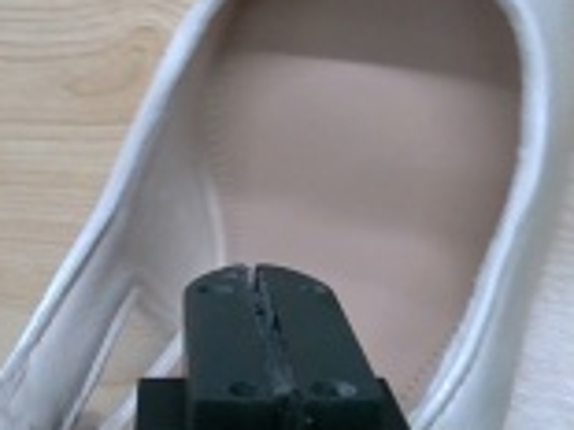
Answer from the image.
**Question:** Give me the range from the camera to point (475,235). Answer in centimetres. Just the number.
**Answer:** 16.9

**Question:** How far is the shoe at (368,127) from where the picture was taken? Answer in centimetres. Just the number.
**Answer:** 17.4

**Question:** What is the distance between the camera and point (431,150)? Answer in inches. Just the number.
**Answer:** 6.7

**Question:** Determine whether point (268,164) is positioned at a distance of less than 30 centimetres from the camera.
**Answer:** yes

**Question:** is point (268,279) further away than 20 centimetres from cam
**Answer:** no

